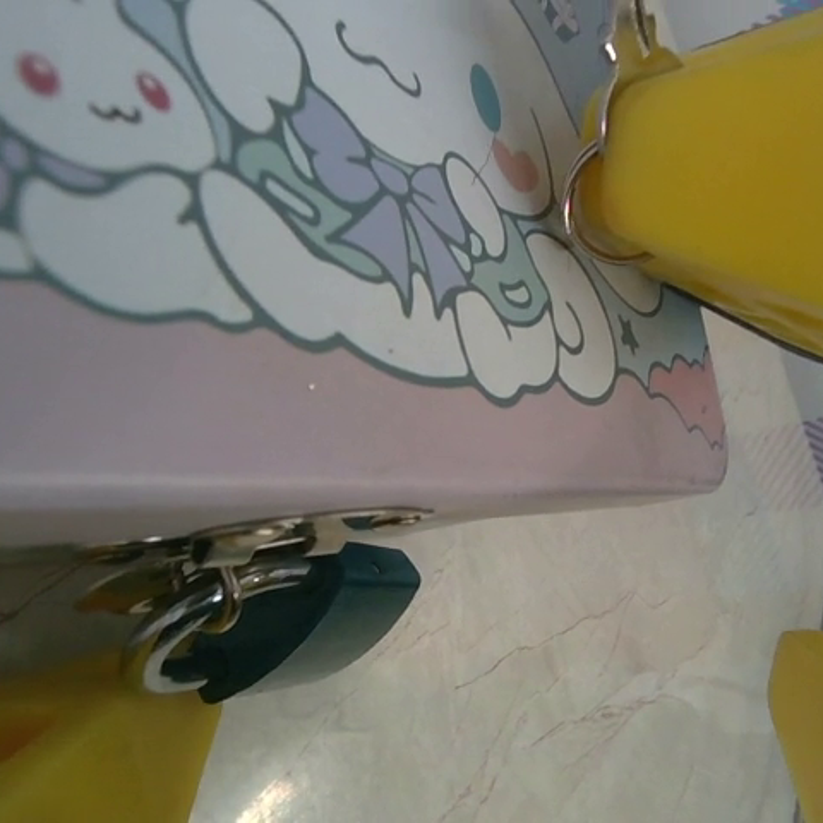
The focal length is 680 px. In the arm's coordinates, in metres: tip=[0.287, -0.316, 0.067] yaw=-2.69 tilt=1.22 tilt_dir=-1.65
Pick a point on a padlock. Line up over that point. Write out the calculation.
Padlock: pixel (295, 619)
Where the gripper would land: (270, 691)
Offset right in the image ≈ -0.026 m (measured in the arm's xy plane; from this camera angle, the point appears right of the landing spot)
Offset up in the image ≈ 0.003 m
Image right, in the arm's axes = (cos(yaw), sin(yaw)) = (cos(-2.69), sin(-2.69)) = (-0.900, -0.436)
Image up, in the arm's axes = (-sin(yaw), cos(yaw)) = (0.436, -0.900)
Move = offset right × image right + offset up × image up = -0.026 × (-0.900, -0.436) + 0.003 × (0.436, -0.900) = (0.025, 0.009) m
Target = tip + move = (0.287, -0.316) + (0.025, 0.009) = (0.312, -0.307) m
Distance to move = √(0.025² + 0.009²) = 0.027 m
Already lined up (within 0.02 m)? 0.027 ≥ 0.02, so no
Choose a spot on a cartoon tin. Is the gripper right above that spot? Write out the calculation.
Cartoon tin: pixel (208, 410)
Where the gripper would land: (270, 691)
Offset right in the image ≈ -0.062 m
Offset up in the image ≈ 0.006 m
Image right, in the arm's axes = (cos(yaw), sin(yaw)) = (cos(-2.69), sin(-2.69)) = (-0.900, -0.436)
Image up, in the arm's axes = (-sin(yaw), cos(yaw)) = (0.436, -0.900)
Move = offset right × image right + offset up × image up = -0.062 × (-0.900, -0.436) + 0.006 × (0.436, -0.900) = (0.058, 0.022) m
Target = tip + move = (0.287, -0.316) + (0.058, 0.022) = (0.345, -0.294) m
Distance to move = √(0.058² + 0.022²) = 0.062 m
Lined up (within 0.02 m)? 0.062 ≥ 0.02, so no
